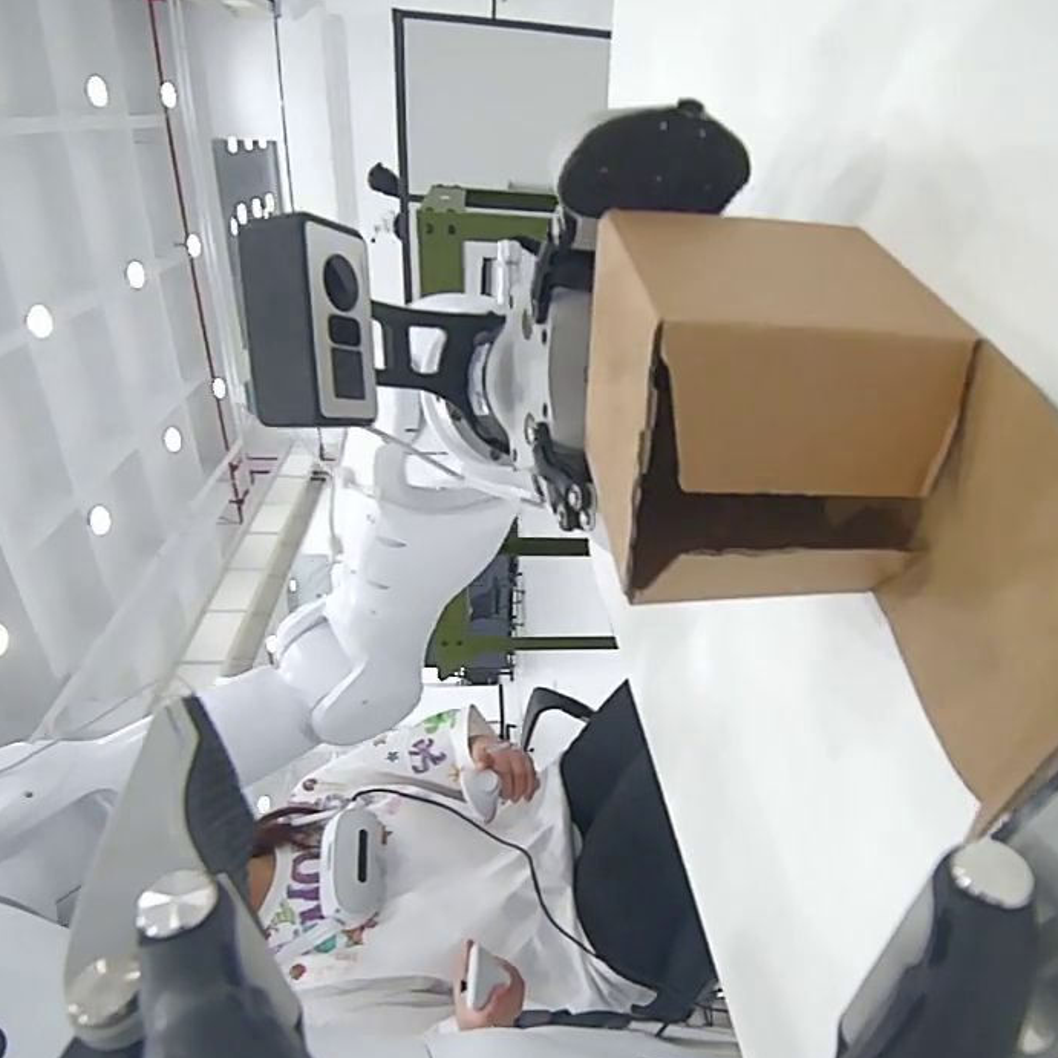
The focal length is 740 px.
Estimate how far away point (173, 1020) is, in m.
0.064
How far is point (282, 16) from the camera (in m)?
5.329
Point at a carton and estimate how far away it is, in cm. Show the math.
Pixel: (792, 417)
Endpoints: (740, 596), (974, 329)
Apparent size = √((974 - 740)² + (596 - 329)²) = 355 px
Physical size ≈ 8.7 cm
Depth = focal length · physical size / apparent size = 740 · 8.7 / 355 = 18.1 cm
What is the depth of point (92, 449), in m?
5.235
